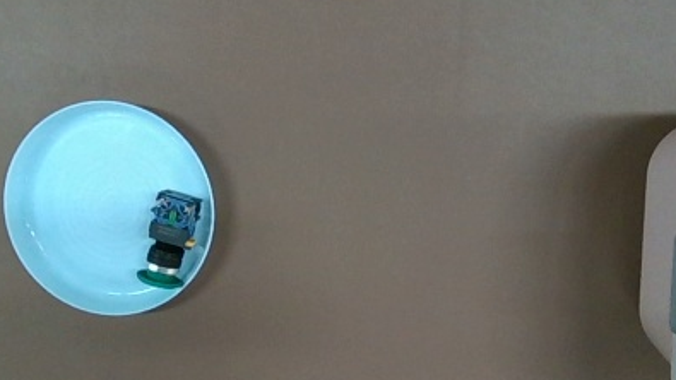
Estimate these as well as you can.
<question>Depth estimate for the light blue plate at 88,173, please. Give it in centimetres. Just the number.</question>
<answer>57.2</answer>
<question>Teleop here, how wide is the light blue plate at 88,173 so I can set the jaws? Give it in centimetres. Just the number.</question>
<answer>18.3</answer>
